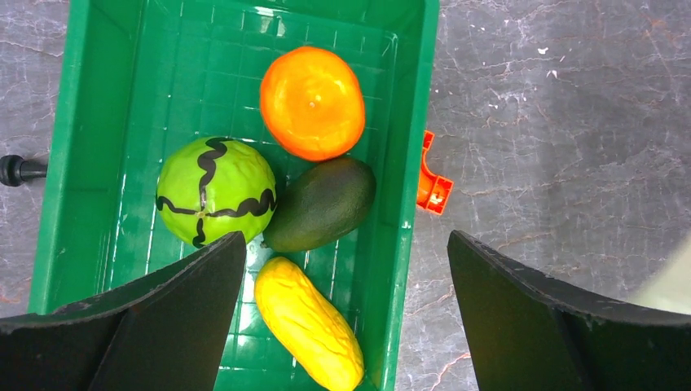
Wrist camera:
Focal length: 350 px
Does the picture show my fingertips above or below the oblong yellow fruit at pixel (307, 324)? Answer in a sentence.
The fingertips appear above the oblong yellow fruit at pixel (307, 324) in the picture.
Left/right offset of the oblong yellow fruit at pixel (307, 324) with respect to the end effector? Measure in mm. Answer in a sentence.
Seen from the wrist camera, the oblong yellow fruit at pixel (307, 324) is offset from the fingertips by 30 millimeters left.
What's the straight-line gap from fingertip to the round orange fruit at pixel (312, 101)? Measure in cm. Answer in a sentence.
Measured from the fingertips, the round orange fruit at pixel (312, 101) is 13.5 centimeters away.
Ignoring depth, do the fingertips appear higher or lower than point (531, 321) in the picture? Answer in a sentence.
The fingertips are higher in the picture.
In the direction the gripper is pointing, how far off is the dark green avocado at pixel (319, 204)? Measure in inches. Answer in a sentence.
The forward offset of the dark green avocado at pixel (319, 204) from the gripper's fingertips along the tool axis is 3.0 inches.
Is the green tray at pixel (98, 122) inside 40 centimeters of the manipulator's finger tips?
yes
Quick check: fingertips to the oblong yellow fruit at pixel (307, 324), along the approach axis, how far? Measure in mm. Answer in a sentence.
The forward distance from the fingertips along the gripper's axis to the oblong yellow fruit at pixel (307, 324) is 12 millimeters.
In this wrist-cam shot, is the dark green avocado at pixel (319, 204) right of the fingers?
no
